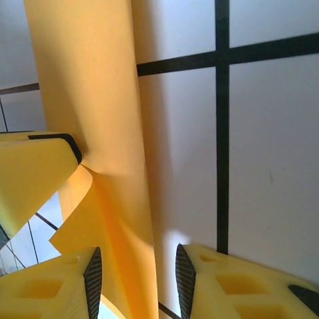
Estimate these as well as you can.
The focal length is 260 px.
the sheet @ <90, 80> depth along approach from the jaw tips: 42 millimeters
wrist-cam vertical offset from the gripper's centerline to the sheet @ <90, 80>: up by 55 millimeters
the sheet @ <90, 80> left/right of gripper: left
